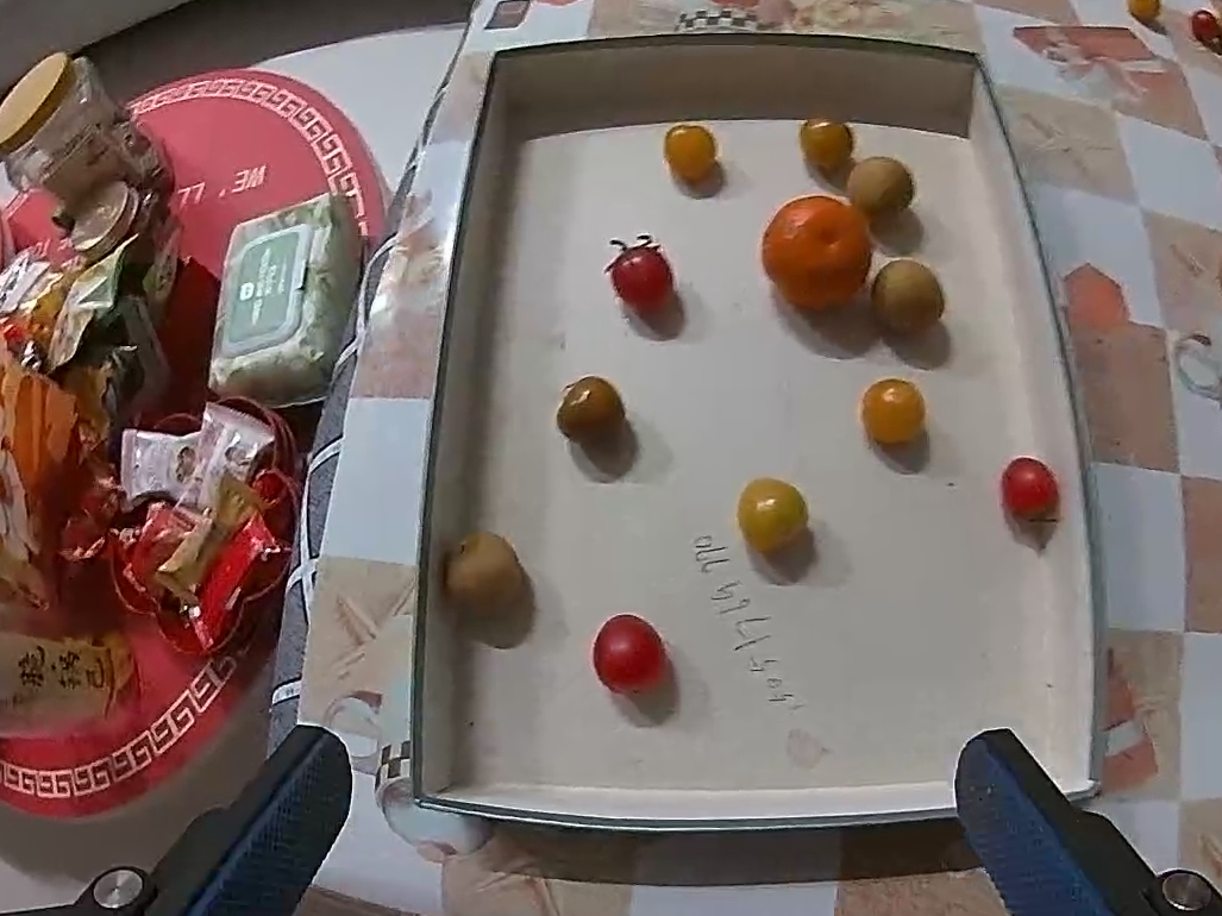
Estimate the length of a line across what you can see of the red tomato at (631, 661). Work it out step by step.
Real span ≈ 2.4 cm
Endpoints: (610, 619), (645, 689)
Span in pixels = √((645 − 610)² + (689 − 619)²) = 78 px
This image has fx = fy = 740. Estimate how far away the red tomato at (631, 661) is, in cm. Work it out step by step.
Depth = focal length × real span / span in pixels = 740 × 2.4 / 78 = 22.8 cm
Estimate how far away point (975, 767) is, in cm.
10.1
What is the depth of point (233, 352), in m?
0.430
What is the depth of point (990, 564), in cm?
23.0
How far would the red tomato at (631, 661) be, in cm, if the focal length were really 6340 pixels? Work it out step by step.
Depth = focal length × real span / span in pixels = 6340 × 2.4 / 78 = 195.1 cm
